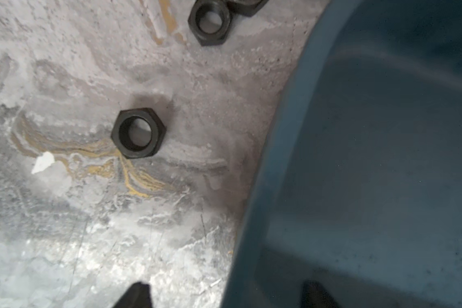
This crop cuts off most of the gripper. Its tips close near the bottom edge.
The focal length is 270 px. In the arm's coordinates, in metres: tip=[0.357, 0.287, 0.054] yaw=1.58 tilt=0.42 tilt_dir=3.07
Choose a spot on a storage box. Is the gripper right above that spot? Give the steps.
Storage box: at (446, 111)
Going straight down, the gripper lands at: (230, 296)
Gap right in the image: about 0.108 m
Gap up in the image: about 0.062 m
Image right, in the arm's axes = (cos(yaw), sin(yaw)) = (cos(1.58), sin(1.58)) = (-0.009, 1.000)
Image up, in the arm's axes = (-sin(yaw), cos(yaw)) = (-1.000, -0.009)
Move = gap right * image right + gap up * image up = 0.108 * (-0.009, 1.000) + 0.062 * (-1.000, -0.009) = (-0.063, 0.107) m
Target = tip + move = (0.357, 0.287) + (-0.063, 0.107) = (0.294, 0.394) m
Distance to move = sqrt((-0.063)^2 + 0.107^2) = 0.124 m
Lined up (within 0.02 m)? 0.124 >= 0.02, so no
